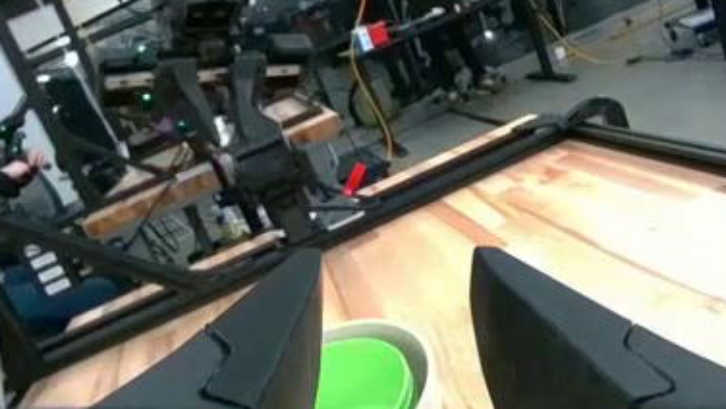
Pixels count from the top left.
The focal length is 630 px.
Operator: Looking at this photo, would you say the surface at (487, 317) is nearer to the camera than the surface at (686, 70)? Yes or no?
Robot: Yes.
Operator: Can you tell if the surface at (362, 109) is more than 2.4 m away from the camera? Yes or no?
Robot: Yes.
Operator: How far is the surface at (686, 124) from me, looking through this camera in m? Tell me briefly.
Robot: 2.80 m.
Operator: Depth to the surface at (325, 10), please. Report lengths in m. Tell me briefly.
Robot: The surface at (325, 10) sits about 4.08 m away.
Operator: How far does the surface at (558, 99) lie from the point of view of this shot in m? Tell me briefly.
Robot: Somewhere near 3.73 m.
